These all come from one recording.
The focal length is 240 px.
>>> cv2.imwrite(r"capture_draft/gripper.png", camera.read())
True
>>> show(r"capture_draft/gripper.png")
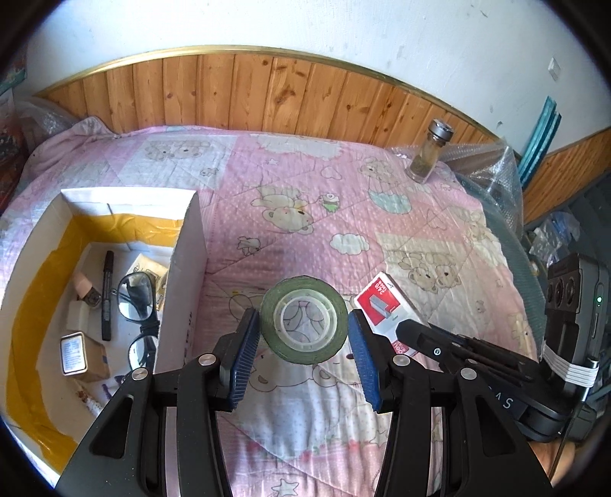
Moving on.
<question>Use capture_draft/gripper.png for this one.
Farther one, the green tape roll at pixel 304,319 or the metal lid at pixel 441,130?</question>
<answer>metal lid</answer>
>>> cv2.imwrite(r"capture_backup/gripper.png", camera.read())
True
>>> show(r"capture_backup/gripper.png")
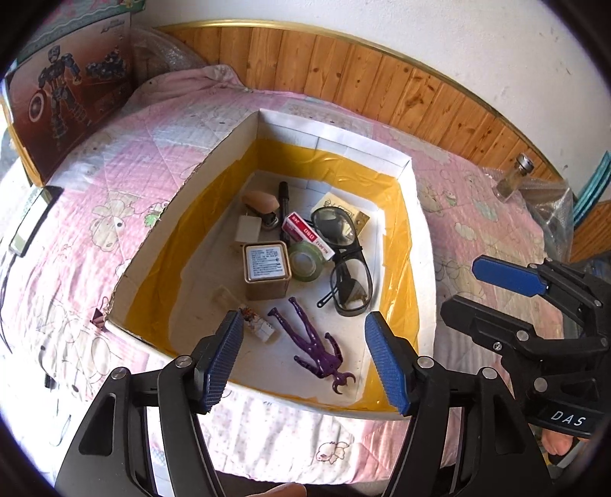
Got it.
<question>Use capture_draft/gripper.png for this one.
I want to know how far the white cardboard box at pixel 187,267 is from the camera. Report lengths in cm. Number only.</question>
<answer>20.9</answer>
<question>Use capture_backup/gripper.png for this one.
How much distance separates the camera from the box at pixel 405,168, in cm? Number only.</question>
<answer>28.9</answer>
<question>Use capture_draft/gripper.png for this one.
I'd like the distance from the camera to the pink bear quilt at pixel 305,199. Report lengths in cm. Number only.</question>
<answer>42.7</answer>
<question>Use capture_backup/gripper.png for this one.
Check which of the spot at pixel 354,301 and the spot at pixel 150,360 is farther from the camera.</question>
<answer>spot at pixel 354,301</answer>
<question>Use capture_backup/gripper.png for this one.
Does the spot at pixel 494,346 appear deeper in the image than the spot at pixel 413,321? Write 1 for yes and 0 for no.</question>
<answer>0</answer>
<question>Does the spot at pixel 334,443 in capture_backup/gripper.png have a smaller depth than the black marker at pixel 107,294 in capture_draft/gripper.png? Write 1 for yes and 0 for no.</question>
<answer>1</answer>
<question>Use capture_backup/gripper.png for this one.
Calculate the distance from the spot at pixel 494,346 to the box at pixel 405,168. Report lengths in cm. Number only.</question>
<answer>27.0</answer>
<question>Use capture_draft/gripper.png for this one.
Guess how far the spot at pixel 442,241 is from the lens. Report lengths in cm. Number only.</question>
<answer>44.6</answer>
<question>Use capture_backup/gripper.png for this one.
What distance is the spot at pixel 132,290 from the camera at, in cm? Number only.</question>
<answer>14.1</answer>
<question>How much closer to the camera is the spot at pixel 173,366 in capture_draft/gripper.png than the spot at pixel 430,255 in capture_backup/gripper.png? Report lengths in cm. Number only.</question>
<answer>3.6</answer>
